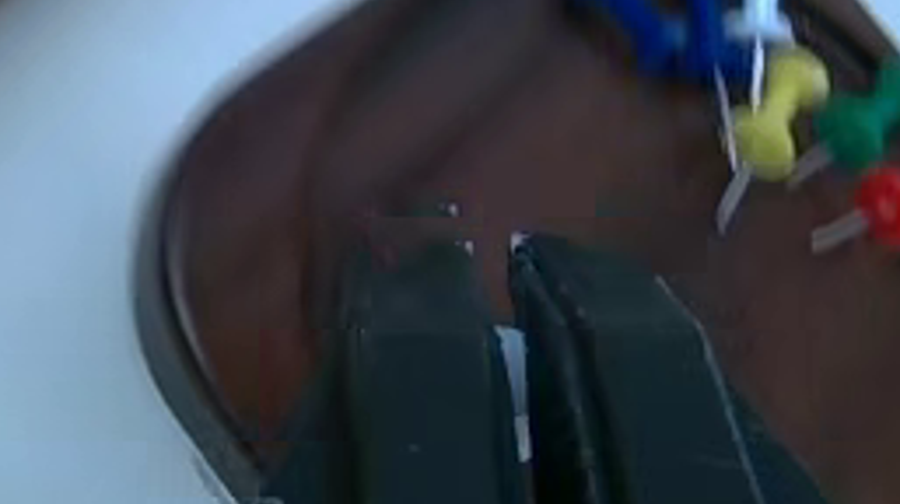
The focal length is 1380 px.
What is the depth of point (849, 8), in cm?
15.9
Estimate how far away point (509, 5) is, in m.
0.147
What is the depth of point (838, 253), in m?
0.152
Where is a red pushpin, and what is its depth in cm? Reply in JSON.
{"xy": [898, 204], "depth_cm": 15.2}
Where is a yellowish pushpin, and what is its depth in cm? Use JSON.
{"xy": [796, 89], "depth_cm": 15.2}
